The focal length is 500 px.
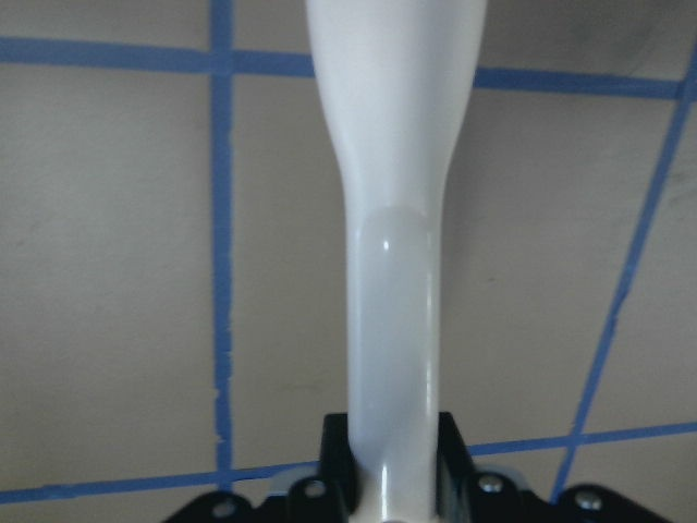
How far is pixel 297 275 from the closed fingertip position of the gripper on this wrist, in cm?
12.8

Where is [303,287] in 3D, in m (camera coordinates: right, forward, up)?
(-0.028, 0.273, -0.016)

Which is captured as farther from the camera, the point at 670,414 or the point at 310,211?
the point at 670,414

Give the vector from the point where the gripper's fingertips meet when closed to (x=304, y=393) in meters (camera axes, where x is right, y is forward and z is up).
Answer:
(-0.041, 0.142, -0.021)

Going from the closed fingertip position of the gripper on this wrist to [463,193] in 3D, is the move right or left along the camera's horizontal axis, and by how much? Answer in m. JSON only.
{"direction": "right", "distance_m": 0.047}

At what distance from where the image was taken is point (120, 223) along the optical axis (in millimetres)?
240

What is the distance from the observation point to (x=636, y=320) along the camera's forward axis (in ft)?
1.088

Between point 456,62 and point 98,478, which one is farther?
point 98,478

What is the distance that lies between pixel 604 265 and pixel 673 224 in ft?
0.158

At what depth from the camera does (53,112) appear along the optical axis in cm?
21.5

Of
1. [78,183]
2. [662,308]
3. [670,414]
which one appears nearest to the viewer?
[78,183]

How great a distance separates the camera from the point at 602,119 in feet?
0.881

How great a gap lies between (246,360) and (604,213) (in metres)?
0.223

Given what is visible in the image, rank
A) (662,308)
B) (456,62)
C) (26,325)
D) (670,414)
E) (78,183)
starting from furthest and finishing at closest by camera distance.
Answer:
(670,414)
(662,308)
(26,325)
(78,183)
(456,62)

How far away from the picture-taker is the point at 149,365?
27.3cm

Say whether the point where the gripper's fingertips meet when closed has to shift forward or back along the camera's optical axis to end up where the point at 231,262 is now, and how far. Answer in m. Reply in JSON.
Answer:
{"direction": "forward", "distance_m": 0.099}

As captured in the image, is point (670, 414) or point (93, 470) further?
point (670, 414)

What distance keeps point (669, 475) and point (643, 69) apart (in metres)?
0.328

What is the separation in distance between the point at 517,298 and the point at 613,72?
0.133 meters

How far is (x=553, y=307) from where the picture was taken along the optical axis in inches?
12.34

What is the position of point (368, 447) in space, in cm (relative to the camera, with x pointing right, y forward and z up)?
(0.3, 12.9, -4.8)

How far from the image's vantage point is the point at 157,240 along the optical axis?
0.247 meters

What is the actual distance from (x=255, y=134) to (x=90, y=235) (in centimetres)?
9.2

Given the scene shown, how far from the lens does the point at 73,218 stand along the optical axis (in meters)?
0.234

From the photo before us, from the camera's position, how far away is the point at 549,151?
0.270 meters

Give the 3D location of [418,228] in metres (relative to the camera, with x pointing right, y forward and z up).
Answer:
(0.015, 0.119, 0.007)

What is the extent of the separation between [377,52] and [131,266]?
7.41 inches
